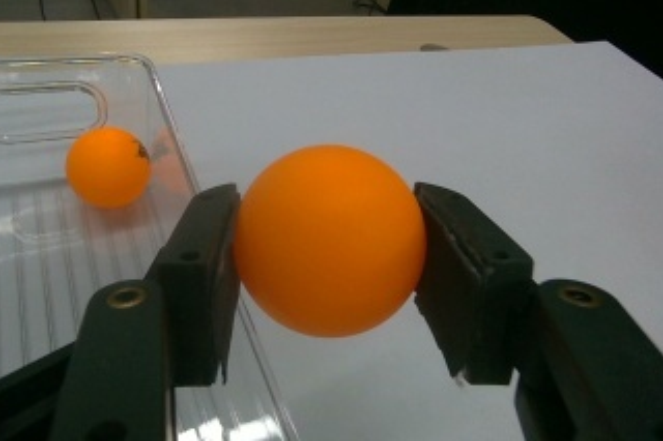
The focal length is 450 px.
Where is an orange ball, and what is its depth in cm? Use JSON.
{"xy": [328, 241], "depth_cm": 7.2}
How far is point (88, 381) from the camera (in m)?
0.053
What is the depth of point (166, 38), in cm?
39.3
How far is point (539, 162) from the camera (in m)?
0.354
